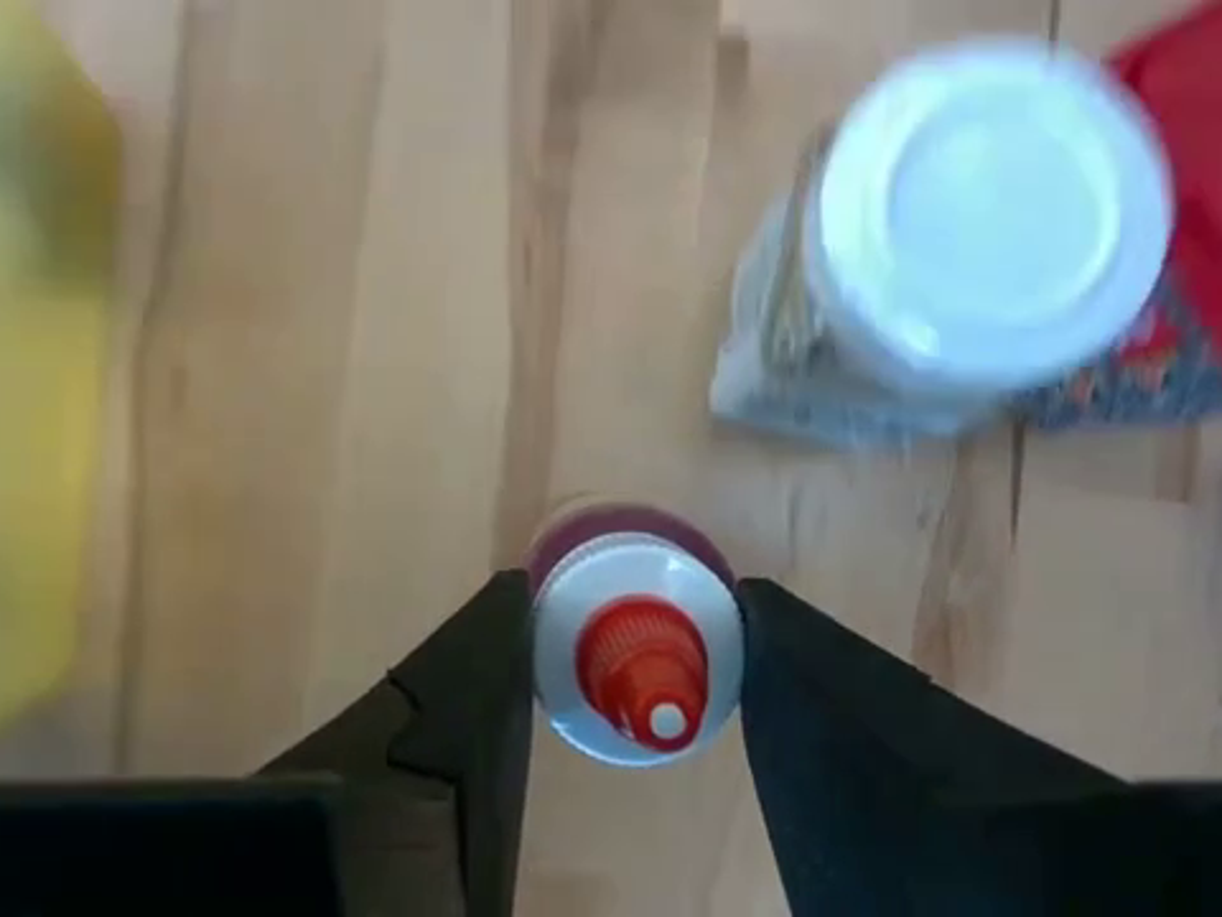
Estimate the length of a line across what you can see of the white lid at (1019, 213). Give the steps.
Real span ≈ 4.6 cm
Opposite edges: (810, 213), (1172, 213)
Apparent span = 1172 − 810 = 362 px
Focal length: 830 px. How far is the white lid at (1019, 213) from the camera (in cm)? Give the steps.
Distance from the camera = focal length × real span ÷ apparent span = 830 × 4.6 ÷ 362 = 10.5 cm
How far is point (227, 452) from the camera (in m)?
0.22
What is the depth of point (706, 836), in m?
0.21
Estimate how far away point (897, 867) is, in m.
0.06
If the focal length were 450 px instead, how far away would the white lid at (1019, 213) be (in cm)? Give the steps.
Distance from the camera = focal length × real span ÷ apparent span = 450 × 4.6 ÷ 362 = 5.7 cm
